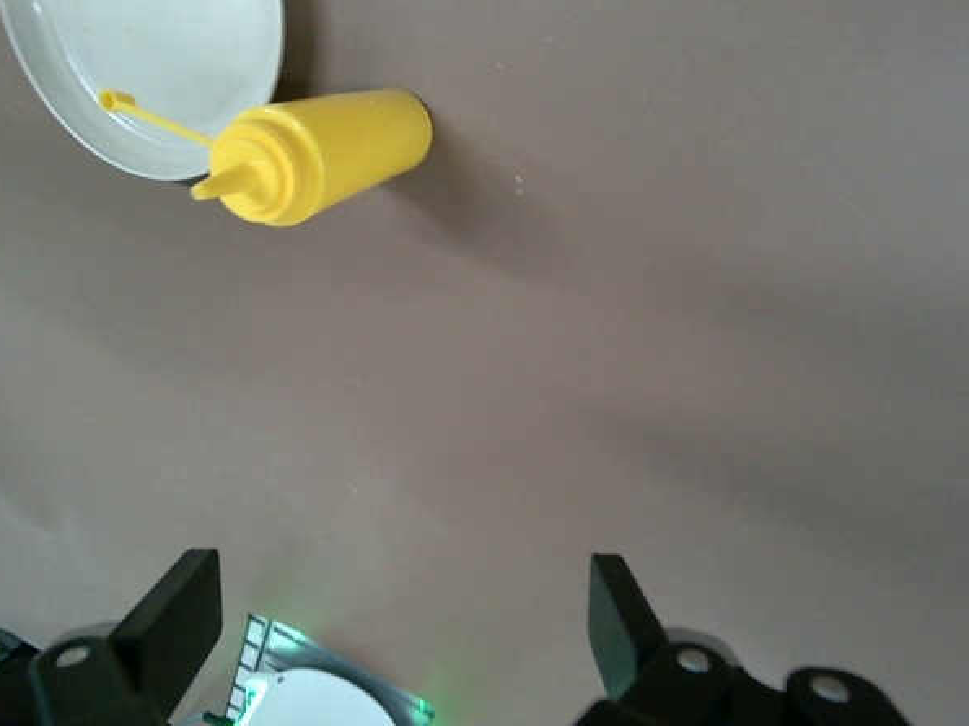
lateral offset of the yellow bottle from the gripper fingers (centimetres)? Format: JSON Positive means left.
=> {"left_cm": 4.9}
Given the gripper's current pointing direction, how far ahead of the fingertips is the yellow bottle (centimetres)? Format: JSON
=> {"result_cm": 8.1}
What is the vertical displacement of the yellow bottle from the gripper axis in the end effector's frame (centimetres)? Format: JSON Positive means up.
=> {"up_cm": 11.6}
